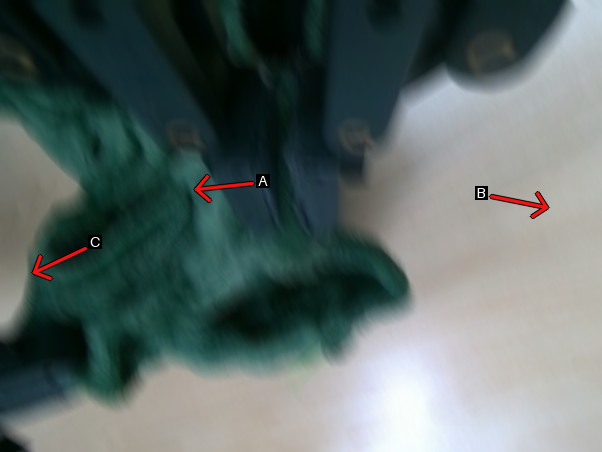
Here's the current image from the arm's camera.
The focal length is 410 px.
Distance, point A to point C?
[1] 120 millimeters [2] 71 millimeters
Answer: 2
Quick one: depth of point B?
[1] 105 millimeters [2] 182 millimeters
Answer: 2
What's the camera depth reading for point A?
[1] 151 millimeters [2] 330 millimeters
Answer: 1
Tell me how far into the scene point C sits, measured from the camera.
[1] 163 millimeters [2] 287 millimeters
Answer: 1
